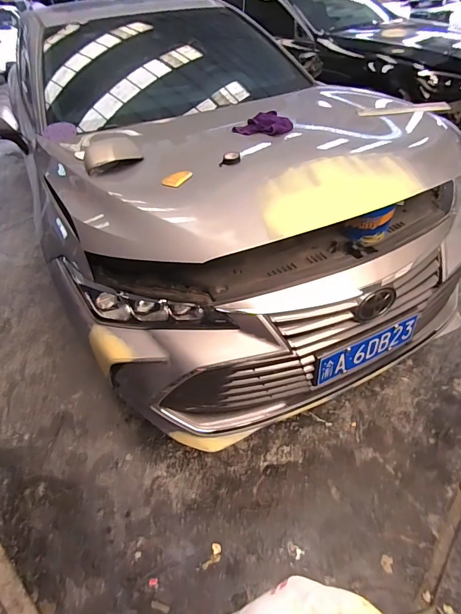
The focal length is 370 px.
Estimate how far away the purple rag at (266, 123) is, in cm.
140.0
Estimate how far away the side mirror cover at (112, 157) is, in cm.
130.9
